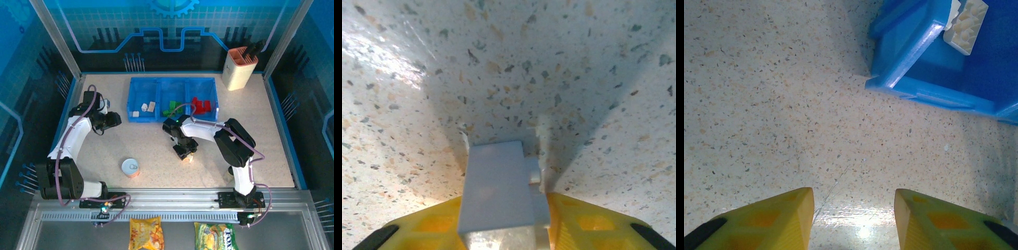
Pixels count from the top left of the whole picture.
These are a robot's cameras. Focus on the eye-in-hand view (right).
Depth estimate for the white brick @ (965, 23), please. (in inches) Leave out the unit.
9.1
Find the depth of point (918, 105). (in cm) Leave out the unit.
25.2
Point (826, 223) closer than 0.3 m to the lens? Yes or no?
Yes
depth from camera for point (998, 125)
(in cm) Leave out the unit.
30.1
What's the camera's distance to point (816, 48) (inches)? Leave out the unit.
8.1
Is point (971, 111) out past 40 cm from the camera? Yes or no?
No
